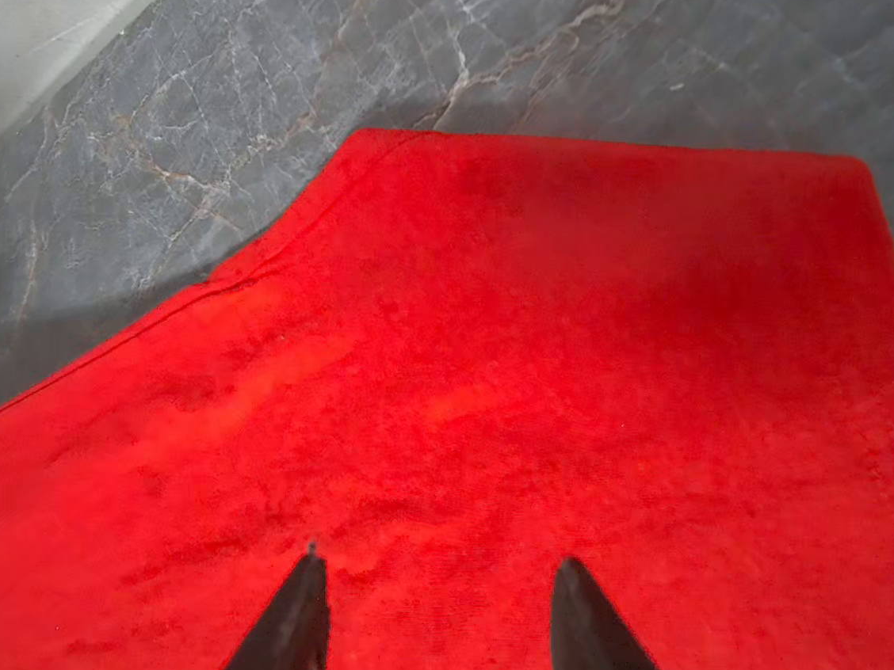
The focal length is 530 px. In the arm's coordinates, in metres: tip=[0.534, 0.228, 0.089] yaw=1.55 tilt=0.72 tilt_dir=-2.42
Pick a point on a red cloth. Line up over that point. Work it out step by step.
Red cloth: pixel (529, 352)
Going straight down, the gripper lands at: (560, 470)
Offset right in the image ≈ -0.009 m
Offset up in the image ≈ 0.032 m
Image right, in the arm's axes = (cos(yaw), sin(yaw)) = (cos(1.55), sin(1.55)) = (0.021, 1.000)
Image up, in the arm's axes = (-sin(yaw), cos(yaw)) = (-1.000, 0.021)
Move = offset right × image right + offset up × image up = -0.009 × (0.021, 1.000) + 0.032 × (-1.000, 0.021) = (-0.032, -0.008) m
Target = tip + move = (0.534, 0.228) + (-0.032, -0.008) = (0.502, 0.220) m
Length of the move = √((-0.032)² + (-0.008)²) = 0.033 m
Lined up already (within 0.02 m)? 0.033 ≥ 0.02, so no
